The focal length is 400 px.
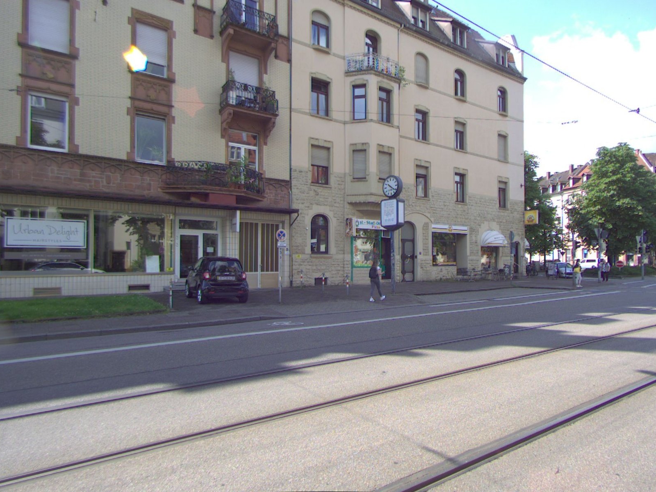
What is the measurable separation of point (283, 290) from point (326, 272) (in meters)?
4.58

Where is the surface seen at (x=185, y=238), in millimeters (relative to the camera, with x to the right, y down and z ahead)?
(-7955, -411, 22513)

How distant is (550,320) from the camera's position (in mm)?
9601

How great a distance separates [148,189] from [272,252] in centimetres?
625

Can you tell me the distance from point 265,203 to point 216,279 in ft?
21.8

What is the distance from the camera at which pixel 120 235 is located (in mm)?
20692

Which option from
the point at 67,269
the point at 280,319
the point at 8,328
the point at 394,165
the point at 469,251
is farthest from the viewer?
the point at 469,251

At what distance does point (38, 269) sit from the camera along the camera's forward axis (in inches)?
559

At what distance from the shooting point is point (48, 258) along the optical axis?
17230mm

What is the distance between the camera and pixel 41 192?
560 inches

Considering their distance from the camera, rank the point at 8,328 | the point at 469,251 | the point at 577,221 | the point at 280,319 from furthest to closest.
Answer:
the point at 577,221, the point at 469,251, the point at 280,319, the point at 8,328

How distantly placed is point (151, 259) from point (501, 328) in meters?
13.6

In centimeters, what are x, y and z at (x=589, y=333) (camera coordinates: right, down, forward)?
(516, 166, 795)

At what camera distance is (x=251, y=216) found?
19153 mm

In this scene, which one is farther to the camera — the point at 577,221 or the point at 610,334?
the point at 577,221

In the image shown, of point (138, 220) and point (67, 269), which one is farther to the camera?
point (138, 220)

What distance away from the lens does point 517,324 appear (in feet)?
30.4

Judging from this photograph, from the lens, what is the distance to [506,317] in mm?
10518

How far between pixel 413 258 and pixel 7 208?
792 inches

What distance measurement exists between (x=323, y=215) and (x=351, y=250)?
7.95ft

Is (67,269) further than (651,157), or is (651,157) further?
(651,157)

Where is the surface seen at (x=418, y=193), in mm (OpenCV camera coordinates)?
(5762, -3207, 25719)

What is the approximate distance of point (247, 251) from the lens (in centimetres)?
1904
